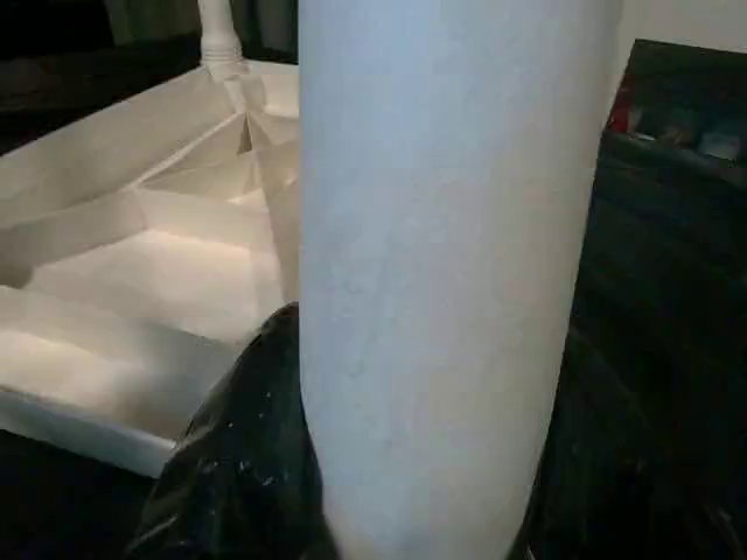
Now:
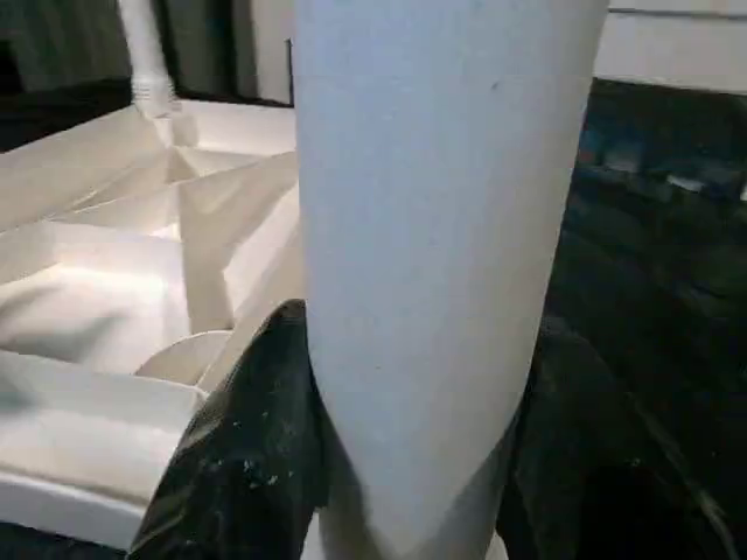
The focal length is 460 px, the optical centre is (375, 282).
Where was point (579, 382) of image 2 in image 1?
on the gripper
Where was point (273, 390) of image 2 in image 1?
on the gripper
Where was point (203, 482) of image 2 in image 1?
on the gripper
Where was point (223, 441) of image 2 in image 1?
on the gripper
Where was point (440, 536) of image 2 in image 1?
out of view
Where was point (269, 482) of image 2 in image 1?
on the gripper
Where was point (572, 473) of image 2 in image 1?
on the gripper
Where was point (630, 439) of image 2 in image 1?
on the gripper
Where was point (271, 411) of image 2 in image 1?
on the gripper
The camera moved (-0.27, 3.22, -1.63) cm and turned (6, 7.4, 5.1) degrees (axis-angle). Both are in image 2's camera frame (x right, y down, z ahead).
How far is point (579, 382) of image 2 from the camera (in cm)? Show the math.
Same point in image 1: it moves with the camera, so can't triangulate
Depth by eye ≈ 7.2 cm
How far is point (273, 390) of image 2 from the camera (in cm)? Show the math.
Same point in image 1: it moves with the camera, so can't triangulate
Depth by eye ≈ 6.9 cm
